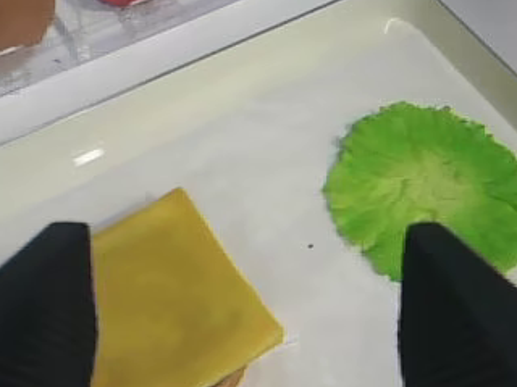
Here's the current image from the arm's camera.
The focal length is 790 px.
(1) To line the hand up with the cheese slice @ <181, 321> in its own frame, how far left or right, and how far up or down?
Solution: Move the gripper 30 millimeters to the left and 151 millimeters down.
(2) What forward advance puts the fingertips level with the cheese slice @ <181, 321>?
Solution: About 184 millimeters.
